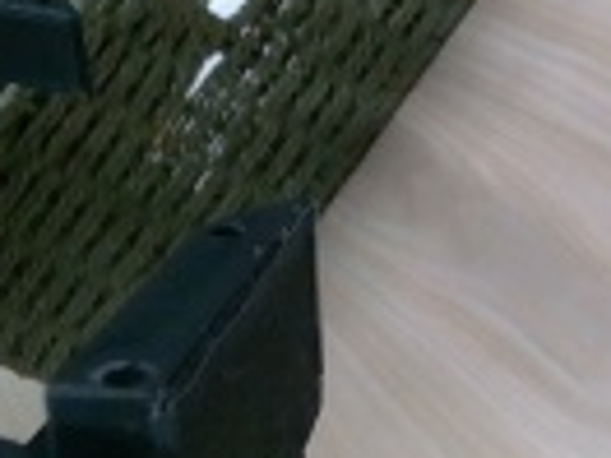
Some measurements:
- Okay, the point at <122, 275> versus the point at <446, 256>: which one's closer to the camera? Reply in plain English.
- In the comparison between the point at <122, 275> and the point at <446, 256>, the closer to the camera is the point at <446, 256>.
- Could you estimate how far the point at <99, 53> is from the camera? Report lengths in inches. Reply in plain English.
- The distance between the lens and the point at <99, 53> is 14.2 in.
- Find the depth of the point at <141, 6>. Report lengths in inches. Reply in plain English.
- The camera sees the point at <141, 6> at a depth of 14.1 in.
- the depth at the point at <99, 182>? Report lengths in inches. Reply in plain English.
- The distance from the camera to the point at <99, 182> is 14.9 in.
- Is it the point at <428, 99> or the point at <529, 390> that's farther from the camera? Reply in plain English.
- In terms of distance to the camera, between the point at <428, 99> and the point at <529, 390> the larger belongs to the point at <428, 99>.
